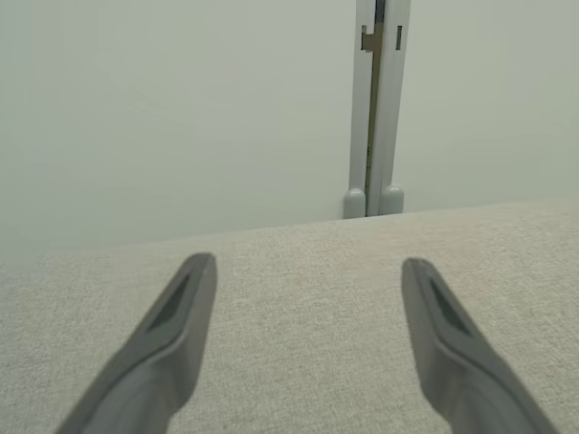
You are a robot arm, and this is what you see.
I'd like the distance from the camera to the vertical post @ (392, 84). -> around 0.759 meters
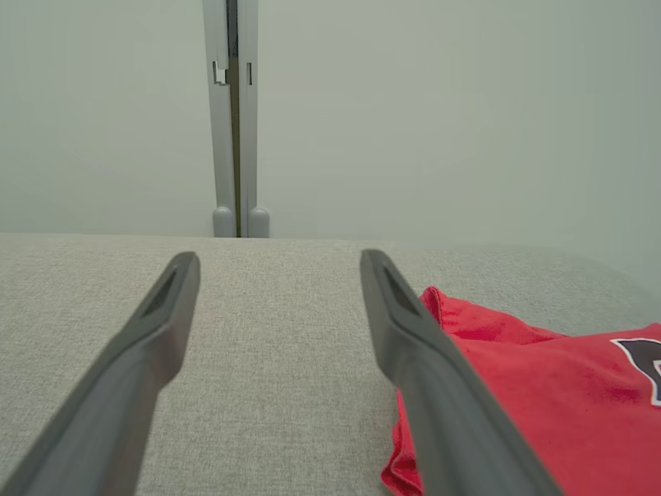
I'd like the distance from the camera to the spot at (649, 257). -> around 0.893 meters
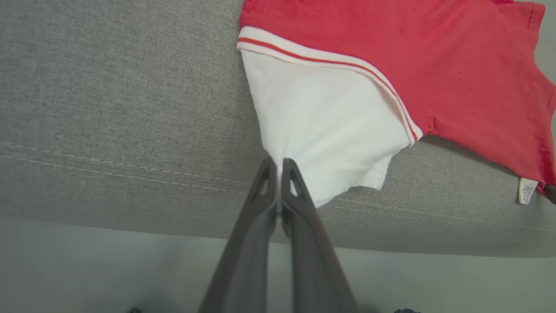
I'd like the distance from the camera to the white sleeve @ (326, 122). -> around 0.150 meters
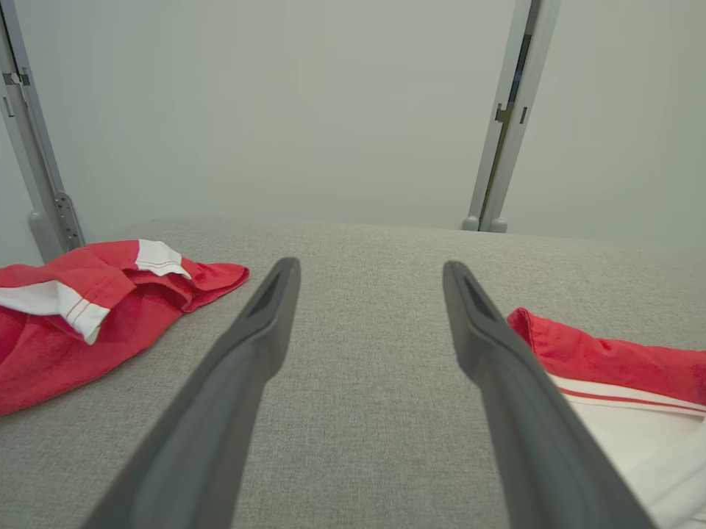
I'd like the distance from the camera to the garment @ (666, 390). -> around 0.244 meters
